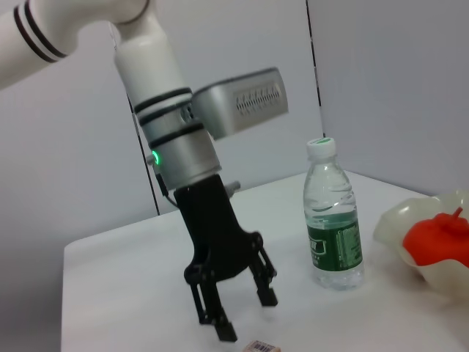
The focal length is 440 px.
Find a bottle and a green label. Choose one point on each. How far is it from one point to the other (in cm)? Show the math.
Bottle: at (330, 204), depth ~ 49.9 cm
Green label: at (335, 247), depth ~ 50.9 cm
Gap across the image ~ 5.0 cm
Depth gap = 50.9 - 49.9 = 1.0 cm
Total distance = sqrt(gap across the image**2 + depth gap**2) = sqrt(5.0**2 + 1.0**2) = 5.1 cm
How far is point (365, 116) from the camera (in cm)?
85.8
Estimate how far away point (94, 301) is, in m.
0.62
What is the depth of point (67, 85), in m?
0.81
